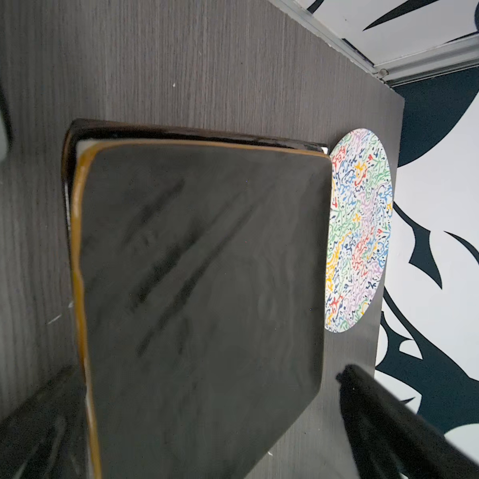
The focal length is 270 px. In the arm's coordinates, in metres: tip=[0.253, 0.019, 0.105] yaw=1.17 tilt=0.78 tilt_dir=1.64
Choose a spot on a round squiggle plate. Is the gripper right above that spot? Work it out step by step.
Round squiggle plate: at (362, 187)
Where the gripper would land: (103, 300)
Gap right in the picture ≈ 0.354 m
Gap up in the picture ≈ 0.065 m
Picture right, in the arm's axes = (cos(yaw), sin(yaw)) = (cos(1.17), sin(1.17)) = (0.390, 0.921)
Picture up, in the arm's axes = (-sin(yaw), cos(yaw)) = (-0.921, 0.390)
Move = gap right · picture right + gap up · picture up = 0.354 · (0.390, 0.921) + 0.065 · (-0.921, 0.390) = (0.078, 0.351) m
Target = tip + move = (0.253, 0.019) + (0.078, 0.351) = (0.331, 0.370) m
Distance to move = √(0.078² + 0.351²) = 0.360 m
Lined up (within 0.02 m)? 0.360 ≥ 0.02, so no
